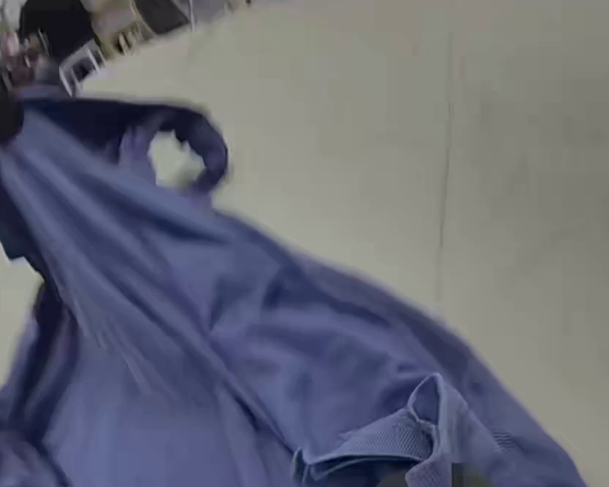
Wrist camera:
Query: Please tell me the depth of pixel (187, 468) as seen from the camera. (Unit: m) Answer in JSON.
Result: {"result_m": 0.182}
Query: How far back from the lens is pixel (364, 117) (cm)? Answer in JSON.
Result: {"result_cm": 38.0}
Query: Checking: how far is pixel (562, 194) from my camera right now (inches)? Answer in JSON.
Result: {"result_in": 9.4}
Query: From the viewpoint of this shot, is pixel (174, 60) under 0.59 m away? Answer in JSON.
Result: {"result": false}
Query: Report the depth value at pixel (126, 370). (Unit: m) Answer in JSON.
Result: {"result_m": 0.233}
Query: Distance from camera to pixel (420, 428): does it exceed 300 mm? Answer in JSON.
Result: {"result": false}
